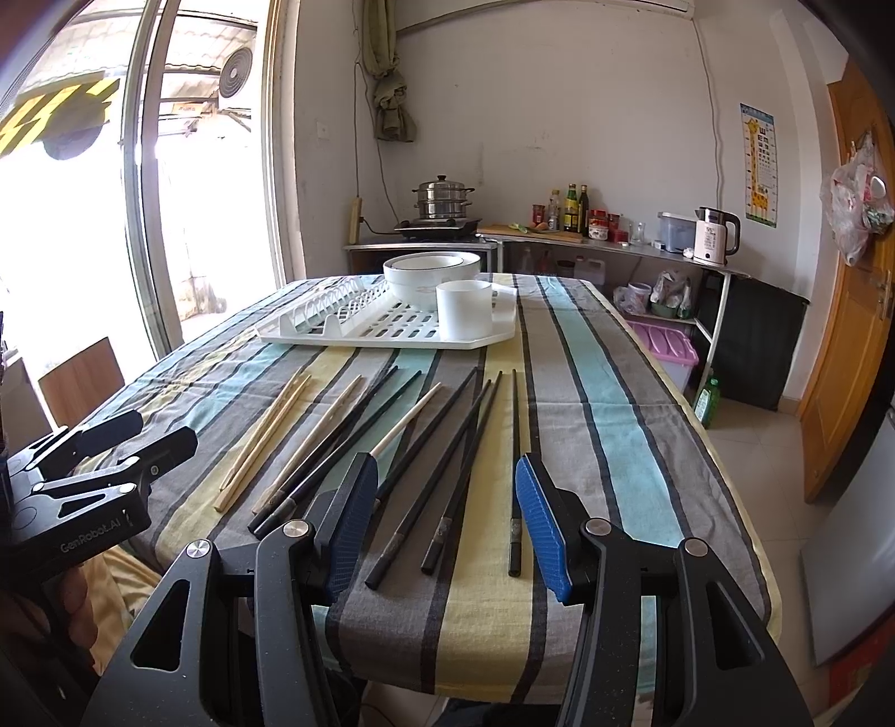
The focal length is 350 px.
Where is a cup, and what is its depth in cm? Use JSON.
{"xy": [464, 301], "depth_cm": 38.7}
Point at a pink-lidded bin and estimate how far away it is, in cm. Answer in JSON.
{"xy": [666, 344], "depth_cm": 128.2}
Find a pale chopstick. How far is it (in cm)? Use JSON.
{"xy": [321, 425], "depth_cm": 28.1}
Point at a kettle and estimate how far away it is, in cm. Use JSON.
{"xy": [710, 248], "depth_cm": 98.4}
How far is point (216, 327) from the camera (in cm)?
55.5
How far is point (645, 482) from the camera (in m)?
0.210
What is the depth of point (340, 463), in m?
0.242
